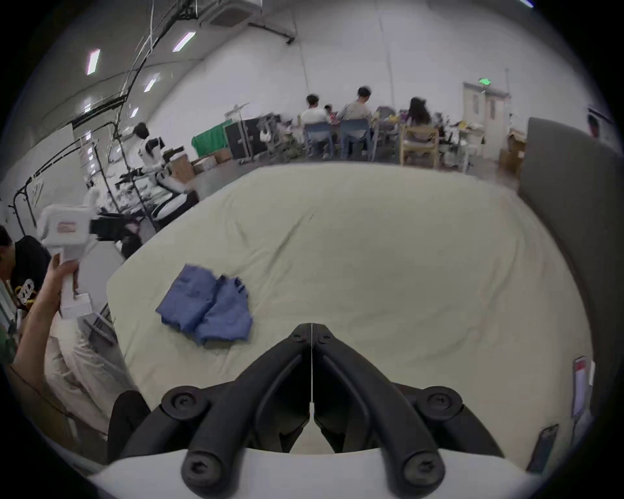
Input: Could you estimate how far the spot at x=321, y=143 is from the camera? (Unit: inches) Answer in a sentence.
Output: The camera sees the spot at x=321, y=143 at a depth of 134.0 inches.
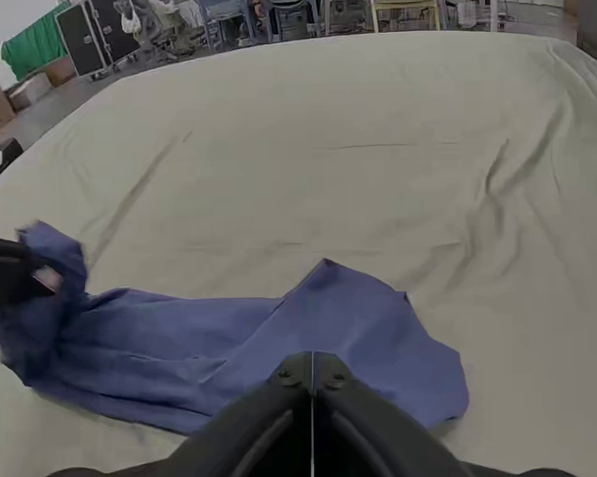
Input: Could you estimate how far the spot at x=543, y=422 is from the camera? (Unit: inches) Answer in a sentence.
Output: The camera sees the spot at x=543, y=422 at a depth of 8.0 inches.
